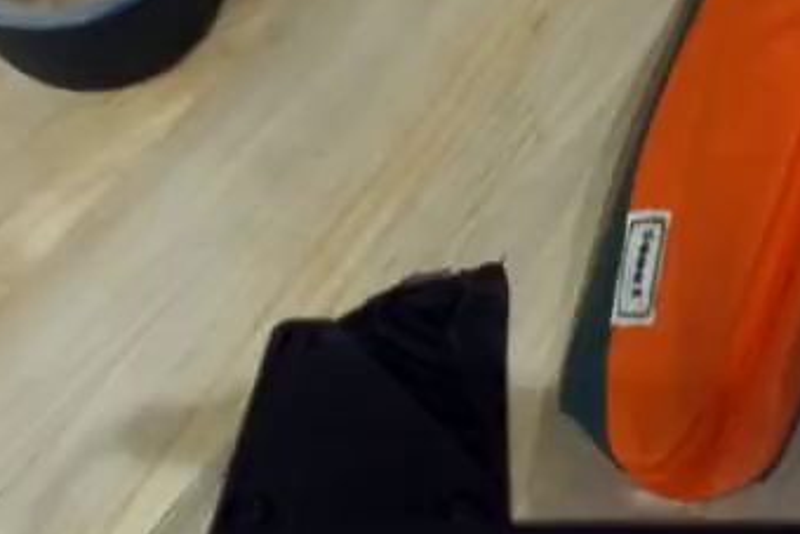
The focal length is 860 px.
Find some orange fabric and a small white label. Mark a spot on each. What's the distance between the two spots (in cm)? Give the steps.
Orange fabric: at (787, 104), depth ≈ 23.8 cm
Small white label: at (636, 304), depth ≈ 26.3 cm
Gap across the image ≈ 6.9 cm
Depth gap = 26.3 - 23.8 = 2.5 cm
Distance = √(gap across the image² + depth gap²) = √(6.9² + 2.5²) = 7.3 cm
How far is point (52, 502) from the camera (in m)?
0.276
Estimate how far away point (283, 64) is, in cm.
32.7
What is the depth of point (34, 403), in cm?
28.5
